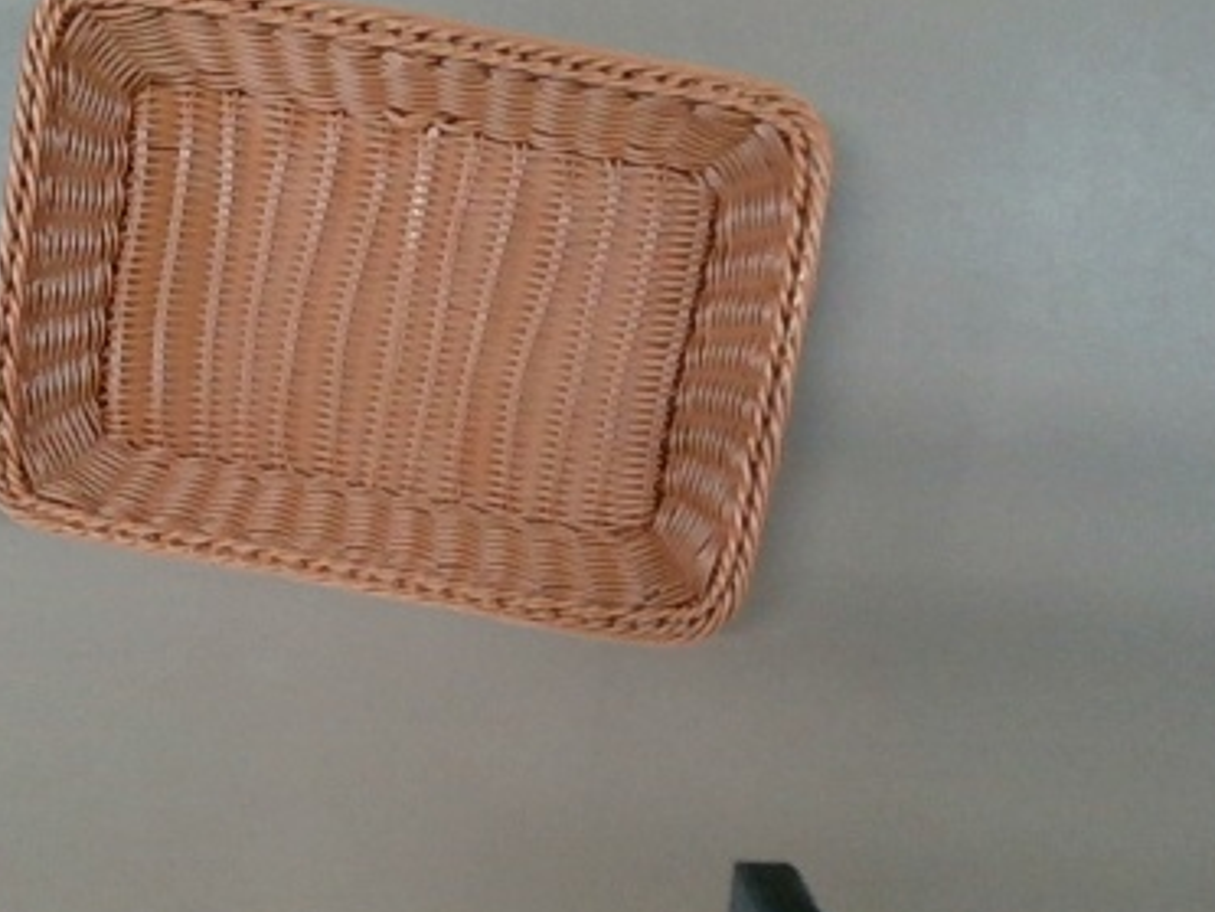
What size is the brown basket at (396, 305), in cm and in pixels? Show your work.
Physical span: about 34.3 cm
Edge pixels: (4, 231), (791, 378)
Span in the image = sqrt((791 - 4)^2 + (378 - 231)^2) = 801 px
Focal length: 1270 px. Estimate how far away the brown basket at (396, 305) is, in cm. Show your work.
Depth = focal length * physical span / span in the image = 1270 * 34.3 / 801 = 54.4 cm
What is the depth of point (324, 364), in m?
0.607
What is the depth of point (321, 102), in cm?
58.7
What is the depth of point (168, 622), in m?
0.630
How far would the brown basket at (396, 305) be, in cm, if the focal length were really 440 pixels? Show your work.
Depth = focal length * physical span / span in the image = 440 * 34.3 / 801 = 18.8 cm
